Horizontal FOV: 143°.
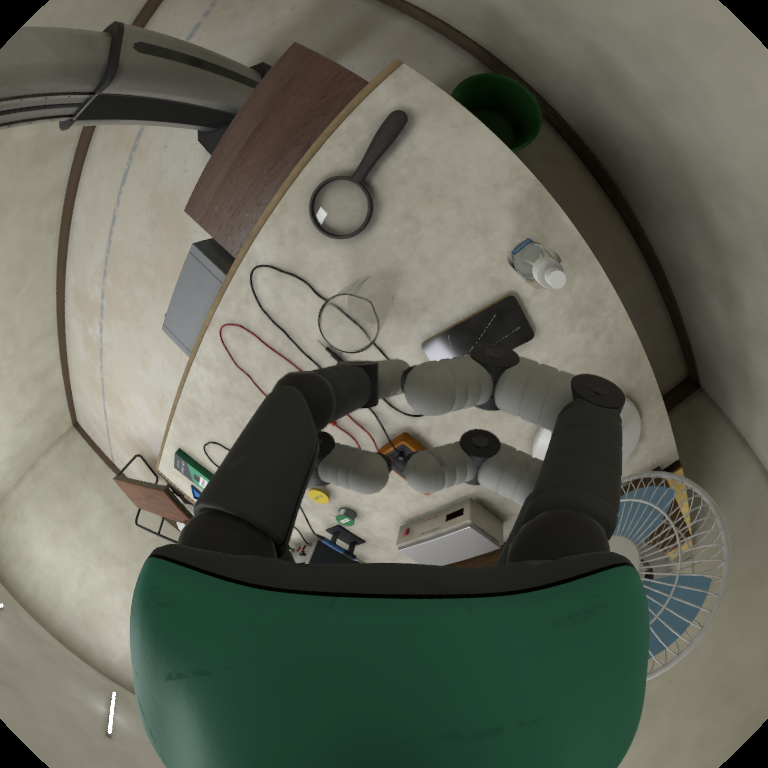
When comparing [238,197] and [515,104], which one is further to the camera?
[515,104]

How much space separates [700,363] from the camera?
78.3 centimetres

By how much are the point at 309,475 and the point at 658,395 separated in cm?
56.7

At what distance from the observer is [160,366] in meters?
1.651

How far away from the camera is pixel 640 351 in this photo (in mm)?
346

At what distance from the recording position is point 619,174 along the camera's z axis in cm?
56.8

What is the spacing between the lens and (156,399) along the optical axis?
185.7cm

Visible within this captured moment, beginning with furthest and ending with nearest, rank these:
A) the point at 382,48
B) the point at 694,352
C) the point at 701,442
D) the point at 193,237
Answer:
the point at 193,237 > the point at 694,352 > the point at 701,442 > the point at 382,48

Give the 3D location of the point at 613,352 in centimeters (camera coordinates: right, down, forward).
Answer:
(33.6, -4.6, 36.1)

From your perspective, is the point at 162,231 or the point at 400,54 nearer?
the point at 400,54

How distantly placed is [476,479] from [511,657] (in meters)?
0.094

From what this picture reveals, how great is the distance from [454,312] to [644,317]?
1.106 metres

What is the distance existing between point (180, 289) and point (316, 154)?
0.473 m

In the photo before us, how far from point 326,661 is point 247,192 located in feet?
2.078

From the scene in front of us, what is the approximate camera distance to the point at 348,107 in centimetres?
26.8

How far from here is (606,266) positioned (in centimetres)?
86.5

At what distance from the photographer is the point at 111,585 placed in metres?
2.119

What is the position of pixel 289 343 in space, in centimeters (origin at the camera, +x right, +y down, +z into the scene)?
(-15.1, -6.5, 47.3)

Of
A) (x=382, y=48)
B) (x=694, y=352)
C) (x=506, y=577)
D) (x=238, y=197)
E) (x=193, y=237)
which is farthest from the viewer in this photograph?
(x=193, y=237)

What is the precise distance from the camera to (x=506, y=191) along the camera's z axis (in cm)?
29.3

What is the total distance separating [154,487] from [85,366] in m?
1.517

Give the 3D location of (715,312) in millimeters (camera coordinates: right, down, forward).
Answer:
(993, -214, 511)

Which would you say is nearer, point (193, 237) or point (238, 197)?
point (238, 197)
